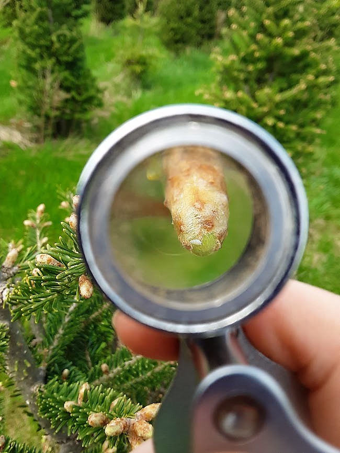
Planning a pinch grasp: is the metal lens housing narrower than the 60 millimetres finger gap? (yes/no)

Yes

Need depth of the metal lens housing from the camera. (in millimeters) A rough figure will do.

71 millimetres

